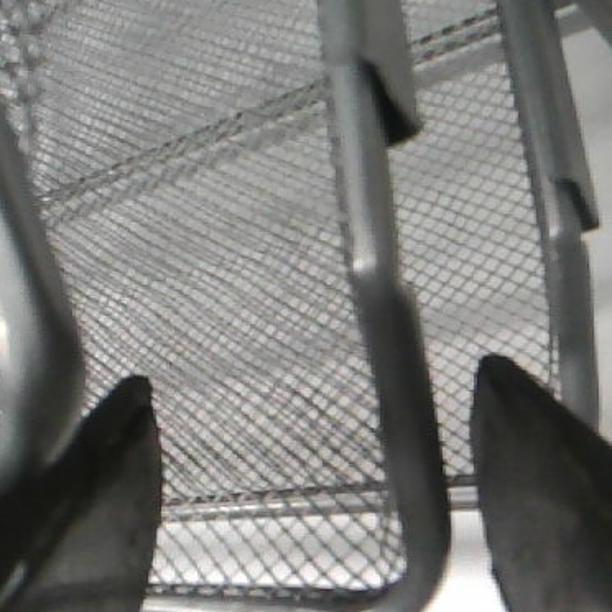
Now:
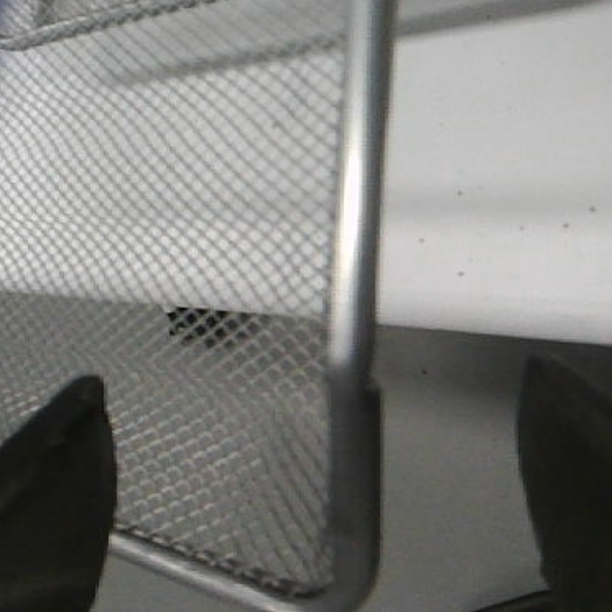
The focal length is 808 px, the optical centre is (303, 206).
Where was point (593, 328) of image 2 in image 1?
out of view
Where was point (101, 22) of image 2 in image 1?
hidden
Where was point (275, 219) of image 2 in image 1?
out of view
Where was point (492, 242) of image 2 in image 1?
out of view
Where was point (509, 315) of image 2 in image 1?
out of view
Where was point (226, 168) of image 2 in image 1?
out of view
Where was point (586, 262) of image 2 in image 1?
out of view
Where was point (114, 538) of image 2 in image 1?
on the gripper
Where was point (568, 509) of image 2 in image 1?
on the gripper
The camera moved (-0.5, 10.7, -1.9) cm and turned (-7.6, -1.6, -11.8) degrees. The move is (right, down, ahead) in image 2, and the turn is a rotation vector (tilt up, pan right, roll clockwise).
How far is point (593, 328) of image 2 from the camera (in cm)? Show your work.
Match in image 1: out of view, so can't triangulate
Depth ≈ 20.1 cm
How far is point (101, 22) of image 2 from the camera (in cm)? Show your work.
Match in image 1: hidden, so can't triangulate
Depth ≈ 27.7 cm
